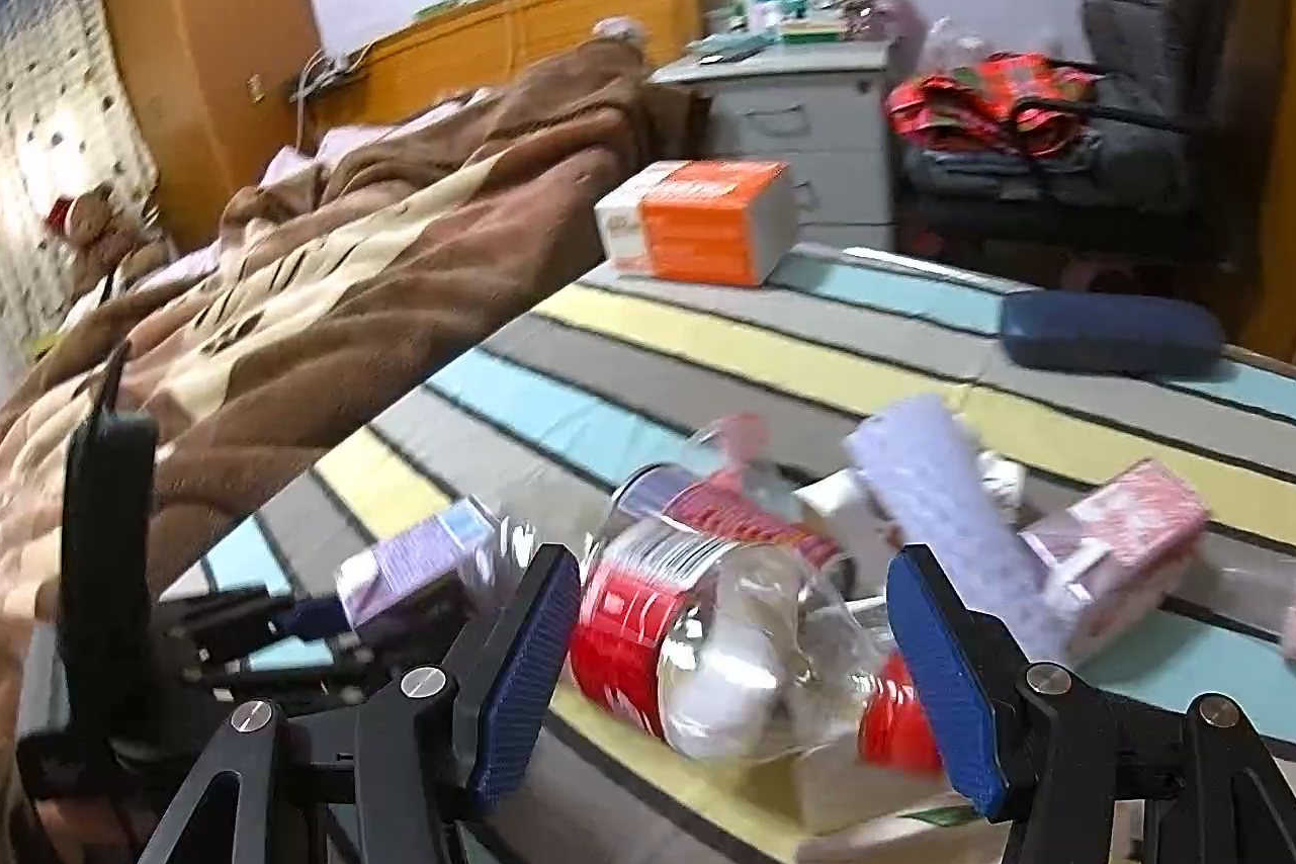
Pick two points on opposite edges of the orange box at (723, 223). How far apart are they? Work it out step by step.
True size ≈ 15.0 cm
Edges: (598, 223), (796, 223)
Size in the image = 796 - 598 = 198 px
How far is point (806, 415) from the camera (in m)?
0.321
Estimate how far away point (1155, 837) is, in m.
0.050
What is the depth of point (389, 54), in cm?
143.6
